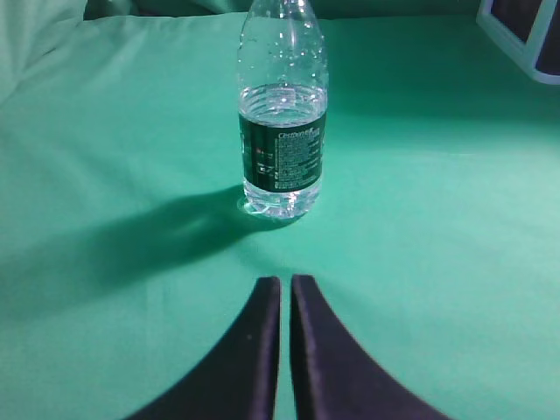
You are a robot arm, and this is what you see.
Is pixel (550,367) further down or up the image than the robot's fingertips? down
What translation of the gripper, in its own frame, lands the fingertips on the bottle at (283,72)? left 0.2 centimetres, up 4.9 centimetres, forward 16.9 centimetres
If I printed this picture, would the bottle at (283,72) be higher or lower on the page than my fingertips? higher
